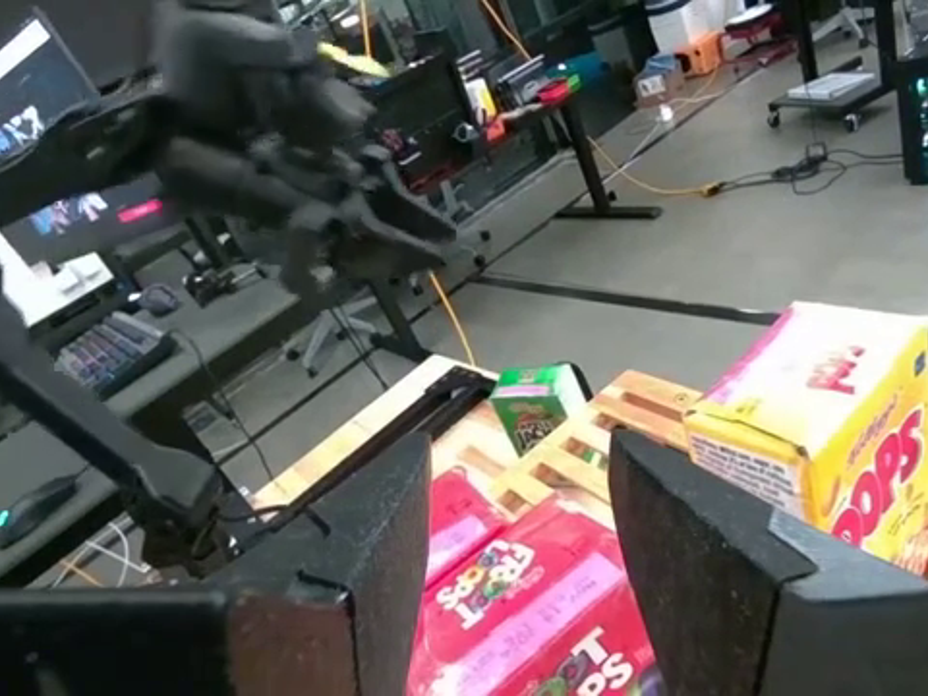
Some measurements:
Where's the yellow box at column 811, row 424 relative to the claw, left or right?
right
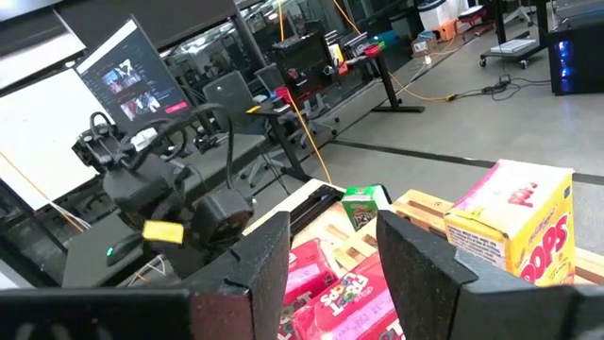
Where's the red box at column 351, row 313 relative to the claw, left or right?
right
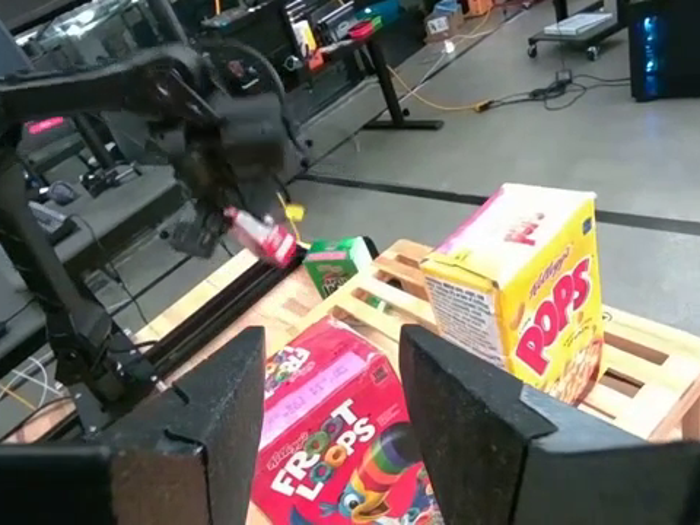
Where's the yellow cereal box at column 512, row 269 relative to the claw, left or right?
right
